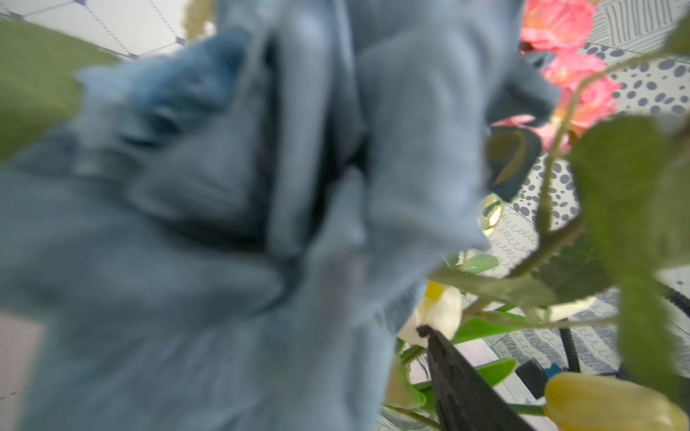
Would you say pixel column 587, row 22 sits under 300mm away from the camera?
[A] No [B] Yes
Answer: B
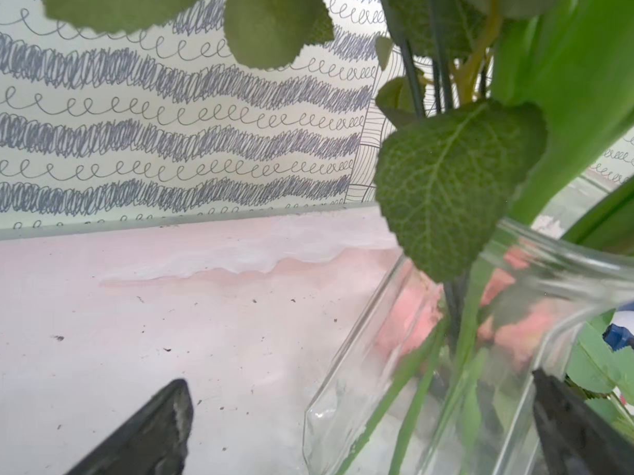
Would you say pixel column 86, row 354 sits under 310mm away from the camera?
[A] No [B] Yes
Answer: B
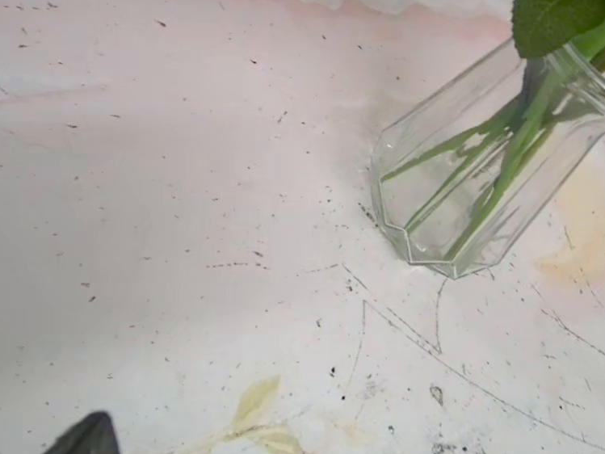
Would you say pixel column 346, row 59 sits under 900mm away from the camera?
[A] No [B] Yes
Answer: B
